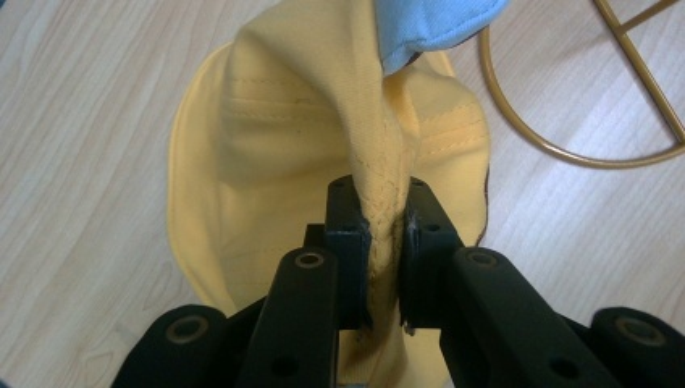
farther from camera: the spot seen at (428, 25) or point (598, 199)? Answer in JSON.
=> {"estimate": "point (598, 199)"}
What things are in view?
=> A black gripper, a yellow fabric item, a piece of blue fabric and a gold metal frame are on or above a light wood-grain surface.
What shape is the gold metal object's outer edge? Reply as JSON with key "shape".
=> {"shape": "curved"}
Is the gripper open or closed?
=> Closed on yellow fabric
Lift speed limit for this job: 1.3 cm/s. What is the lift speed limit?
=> The lift speed limit is 1.3 cm/s.
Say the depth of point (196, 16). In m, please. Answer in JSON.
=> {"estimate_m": 0.229}
